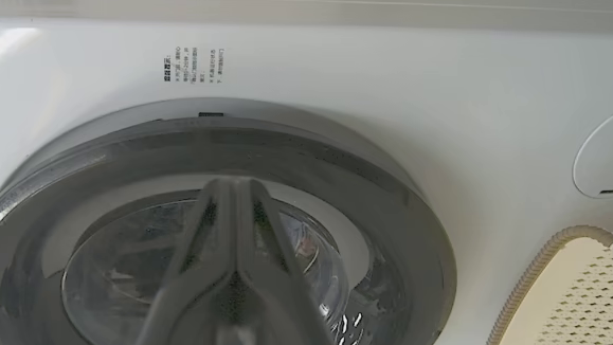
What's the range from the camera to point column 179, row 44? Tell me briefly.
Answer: It's about 356 mm away.
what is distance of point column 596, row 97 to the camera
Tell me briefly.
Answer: I'd estimate 441 mm.
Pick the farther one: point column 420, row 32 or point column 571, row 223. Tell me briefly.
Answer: Point column 571, row 223.
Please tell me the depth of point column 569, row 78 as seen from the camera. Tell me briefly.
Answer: The depth is 426 mm.
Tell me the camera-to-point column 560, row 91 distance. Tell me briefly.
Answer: Roughly 432 mm from the viewpoint.
